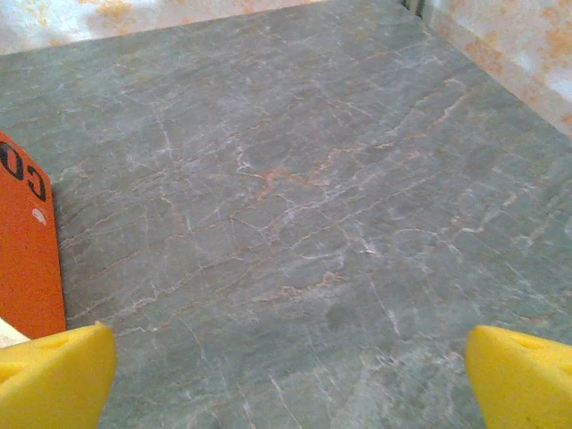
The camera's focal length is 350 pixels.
The surface at (244, 333) lies at roughly 7 inches from the camera.
The image puts the surface at (76, 46) at a depth of 14 inches.
Ranking the surface at (245, 391) and the surface at (96, 134) by depth, the farther comes out as the surface at (96, 134).
A straight line from the surface at (76, 46) to the surface at (234, 162) would be 11 inches long.
The z-distance from the camera to the surface at (234, 162) is 10 inches.
In this image, the depth of the surface at (517, 363) is roughly 3 inches.
The surface at (446, 267) appears at a camera distance of 7 inches.
